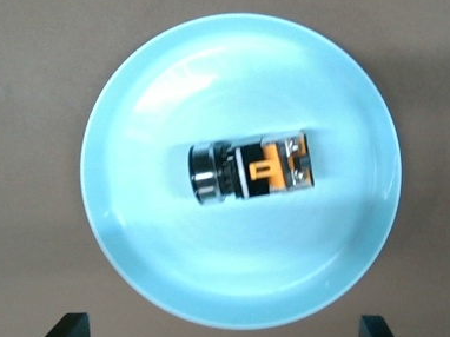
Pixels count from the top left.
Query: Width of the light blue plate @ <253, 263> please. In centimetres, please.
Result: around 18.4 cm
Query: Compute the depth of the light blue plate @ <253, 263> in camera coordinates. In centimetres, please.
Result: around 28.7 cm
